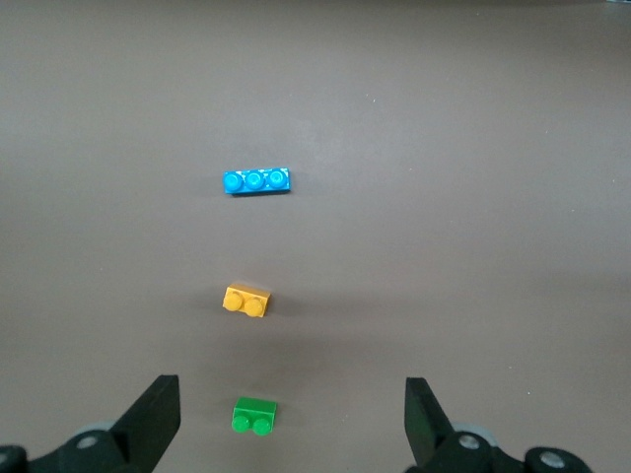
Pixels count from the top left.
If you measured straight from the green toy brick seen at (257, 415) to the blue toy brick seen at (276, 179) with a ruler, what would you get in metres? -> 0.356 m
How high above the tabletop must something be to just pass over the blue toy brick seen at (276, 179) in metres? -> 0.052 m
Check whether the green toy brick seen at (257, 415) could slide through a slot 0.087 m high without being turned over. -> yes
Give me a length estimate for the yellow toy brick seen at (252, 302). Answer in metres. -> 0.062 m
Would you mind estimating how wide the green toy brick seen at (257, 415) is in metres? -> 0.045 m
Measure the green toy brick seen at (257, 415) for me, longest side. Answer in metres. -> 0.064 m
